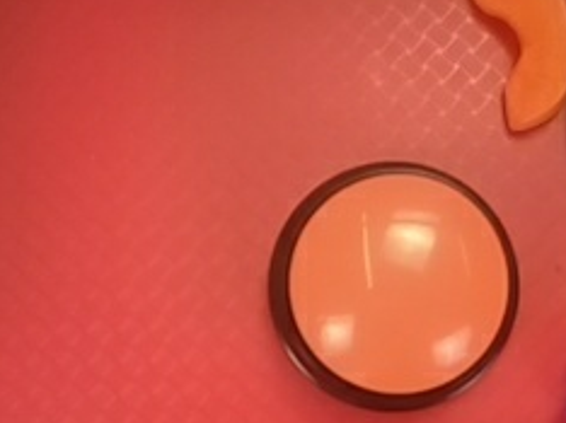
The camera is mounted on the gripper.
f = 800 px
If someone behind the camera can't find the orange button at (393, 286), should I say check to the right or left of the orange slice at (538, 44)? left
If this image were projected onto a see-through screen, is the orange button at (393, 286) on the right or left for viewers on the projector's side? right
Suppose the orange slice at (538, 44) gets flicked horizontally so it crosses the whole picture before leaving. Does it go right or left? left
